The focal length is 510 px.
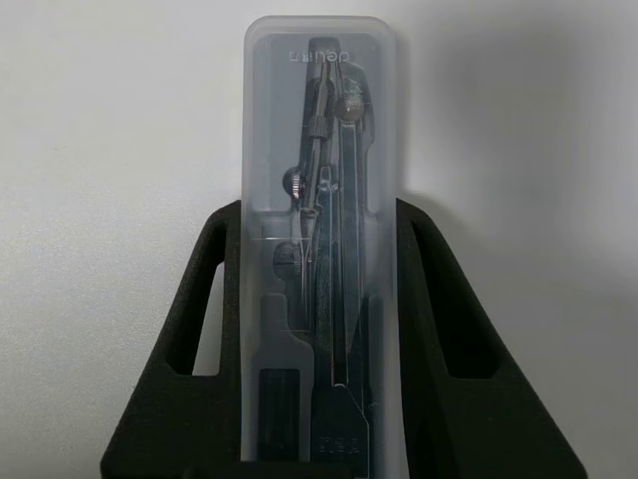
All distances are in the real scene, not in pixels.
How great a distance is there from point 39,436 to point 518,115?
17.0 centimetres

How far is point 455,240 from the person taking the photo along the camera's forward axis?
0.506ft

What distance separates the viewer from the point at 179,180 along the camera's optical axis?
147 mm

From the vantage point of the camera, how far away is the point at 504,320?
0.503 ft

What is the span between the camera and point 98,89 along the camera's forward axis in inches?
5.77

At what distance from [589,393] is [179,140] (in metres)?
0.142

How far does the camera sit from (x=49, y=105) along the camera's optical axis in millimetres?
144

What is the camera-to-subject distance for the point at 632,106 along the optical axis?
0.169 meters

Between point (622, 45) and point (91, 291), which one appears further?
point (622, 45)

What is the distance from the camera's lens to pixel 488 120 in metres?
0.162

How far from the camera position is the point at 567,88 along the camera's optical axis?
0.547 feet

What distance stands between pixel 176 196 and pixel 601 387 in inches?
5.38

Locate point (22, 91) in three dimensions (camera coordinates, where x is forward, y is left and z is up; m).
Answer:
(0.143, 0.089, 0.044)

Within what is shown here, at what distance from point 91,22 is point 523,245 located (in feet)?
0.486

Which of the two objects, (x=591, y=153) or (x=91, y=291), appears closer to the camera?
(x=91, y=291)

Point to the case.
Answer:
(319,113)

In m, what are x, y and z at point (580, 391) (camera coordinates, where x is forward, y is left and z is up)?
(0.154, -0.076, -0.044)
